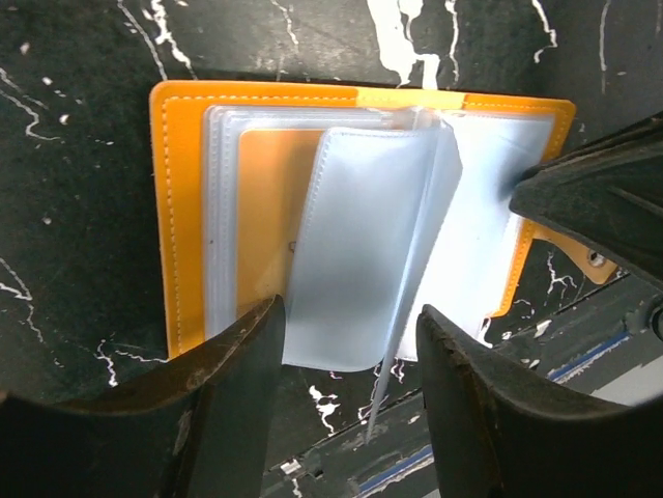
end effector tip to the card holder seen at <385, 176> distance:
4.4 cm.
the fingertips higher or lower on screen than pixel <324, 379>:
Higher.
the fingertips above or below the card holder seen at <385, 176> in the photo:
Below.
